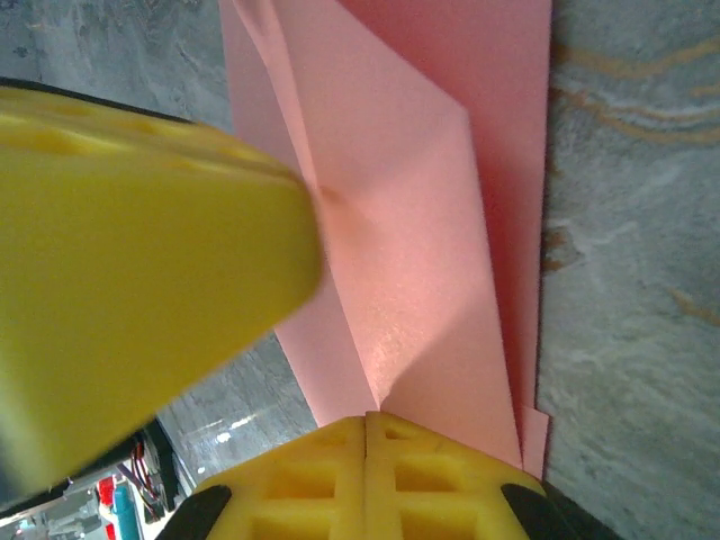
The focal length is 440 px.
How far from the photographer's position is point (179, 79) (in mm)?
153

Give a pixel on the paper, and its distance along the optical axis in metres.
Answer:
(416, 226), 0.073 metres

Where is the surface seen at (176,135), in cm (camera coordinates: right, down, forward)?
(-2.9, -2.1, 6.8)

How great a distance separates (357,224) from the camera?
0.09 metres

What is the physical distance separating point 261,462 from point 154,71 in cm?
16.5

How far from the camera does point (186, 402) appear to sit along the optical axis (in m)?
0.26

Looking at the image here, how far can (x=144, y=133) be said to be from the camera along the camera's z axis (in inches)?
2.59

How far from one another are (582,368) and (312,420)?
0.09 metres

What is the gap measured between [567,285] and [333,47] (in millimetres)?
60

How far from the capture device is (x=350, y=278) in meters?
0.09

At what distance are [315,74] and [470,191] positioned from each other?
0.05 metres

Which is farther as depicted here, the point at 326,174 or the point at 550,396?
the point at 326,174

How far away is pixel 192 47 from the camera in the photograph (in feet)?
0.45

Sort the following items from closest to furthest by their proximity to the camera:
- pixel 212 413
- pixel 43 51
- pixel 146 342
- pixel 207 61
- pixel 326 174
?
1. pixel 146 342
2. pixel 326 174
3. pixel 207 61
4. pixel 212 413
5. pixel 43 51

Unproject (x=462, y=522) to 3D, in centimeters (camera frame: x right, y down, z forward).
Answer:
(1.4, 3.4, 5.9)

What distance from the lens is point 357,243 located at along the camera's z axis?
0.09 m

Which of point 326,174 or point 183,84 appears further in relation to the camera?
point 183,84

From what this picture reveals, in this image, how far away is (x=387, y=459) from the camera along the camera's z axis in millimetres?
71
